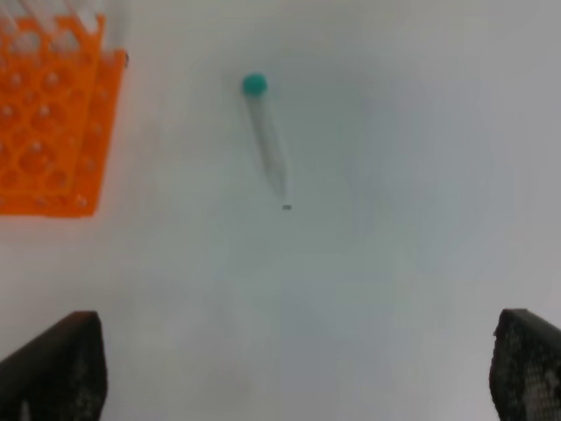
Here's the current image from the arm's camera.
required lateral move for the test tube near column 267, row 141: left
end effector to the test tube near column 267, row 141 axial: 354 millimetres
